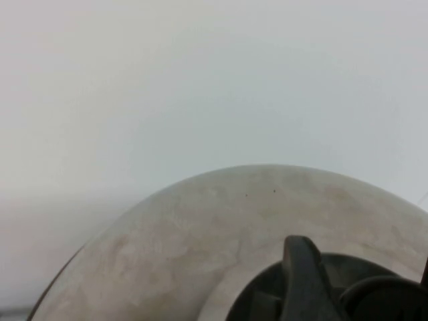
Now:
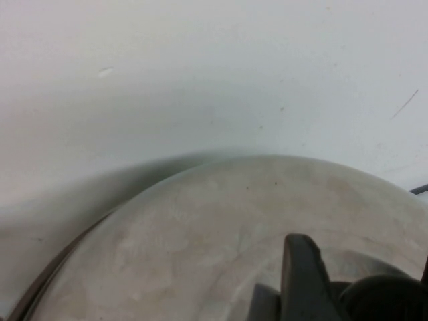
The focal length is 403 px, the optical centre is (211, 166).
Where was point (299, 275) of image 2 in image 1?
on the gripper
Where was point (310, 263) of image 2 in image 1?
on the gripper
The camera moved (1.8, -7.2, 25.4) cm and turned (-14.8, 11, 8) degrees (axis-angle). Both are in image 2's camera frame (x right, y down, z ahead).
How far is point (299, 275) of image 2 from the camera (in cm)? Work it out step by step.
In image 1: it moves with the camera, so can't triangulate
Depth ≈ 8.9 cm
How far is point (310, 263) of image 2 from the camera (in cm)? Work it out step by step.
In image 1: it moves with the camera, so can't triangulate
Depth ≈ 9.4 cm
